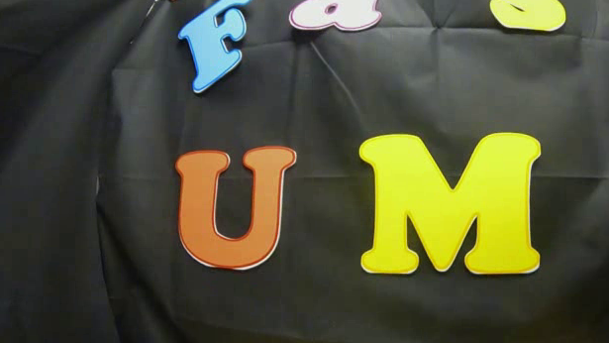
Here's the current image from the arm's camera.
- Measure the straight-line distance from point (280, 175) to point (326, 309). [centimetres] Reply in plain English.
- Taking depth into account, point (280, 175) and point (326, 309) are 30.7 centimetres apart.
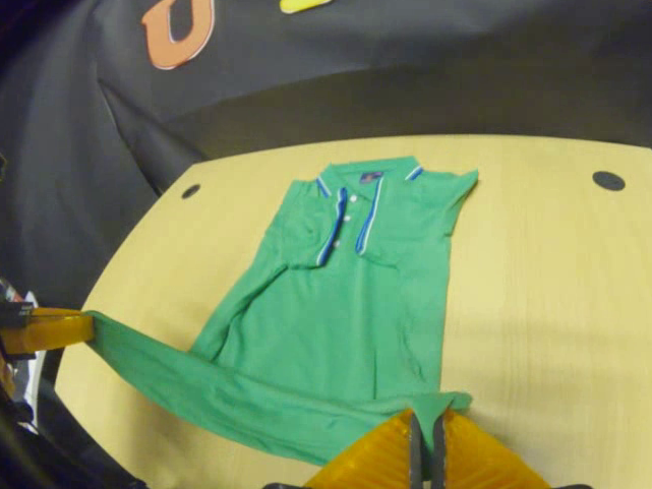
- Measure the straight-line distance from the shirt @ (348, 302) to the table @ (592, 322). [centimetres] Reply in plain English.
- Taking depth into account, the shirt @ (348, 302) and the table @ (592, 322) are 25.6 centimetres apart.
